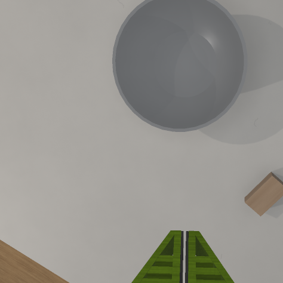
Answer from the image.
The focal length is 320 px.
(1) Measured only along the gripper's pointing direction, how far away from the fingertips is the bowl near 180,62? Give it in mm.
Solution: 234 millimetres.
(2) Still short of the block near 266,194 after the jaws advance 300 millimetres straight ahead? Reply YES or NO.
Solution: NO.
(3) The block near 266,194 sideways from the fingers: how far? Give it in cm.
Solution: Right 7.9 centimetres.
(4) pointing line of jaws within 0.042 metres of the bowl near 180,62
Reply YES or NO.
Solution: YES.
